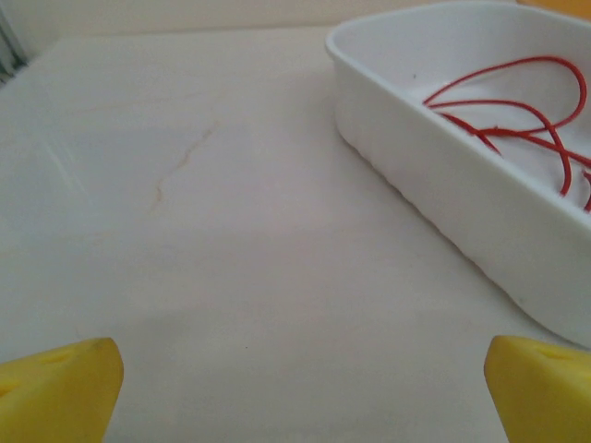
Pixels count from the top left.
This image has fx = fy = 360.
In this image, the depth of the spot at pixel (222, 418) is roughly 13.2 cm.
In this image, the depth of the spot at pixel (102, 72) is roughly 35.2 cm.
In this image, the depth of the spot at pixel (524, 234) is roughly 13.1 cm.
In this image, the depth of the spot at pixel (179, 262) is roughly 18.3 cm.
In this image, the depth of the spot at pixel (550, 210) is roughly 11.5 cm.
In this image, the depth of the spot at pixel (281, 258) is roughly 18.3 cm.
